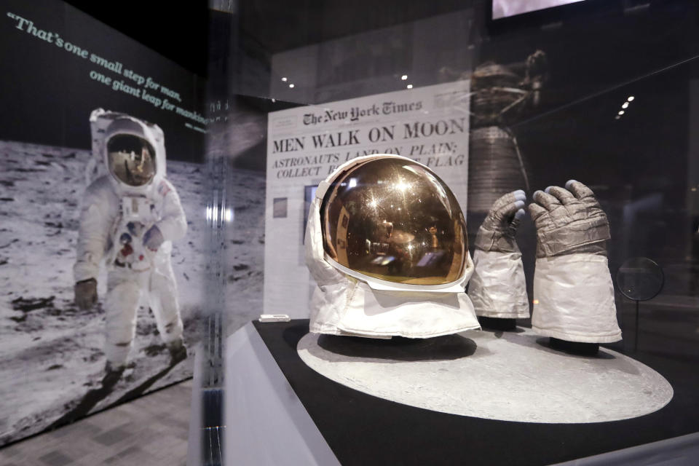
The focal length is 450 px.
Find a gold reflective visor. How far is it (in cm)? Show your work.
Location: (395, 223)
Edge pixels: (326, 192), (464, 255)
Size in the image = sqrt((464 - 326)^2 + (255 - 192)^2) = 152 px
True size: about 31.0 cm
Depth = focal length * true size / size in the image = 450 * 31.0 / 152 = 91.8 cm
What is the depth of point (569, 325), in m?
0.861
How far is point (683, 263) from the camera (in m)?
0.859
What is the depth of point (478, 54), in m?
1.305
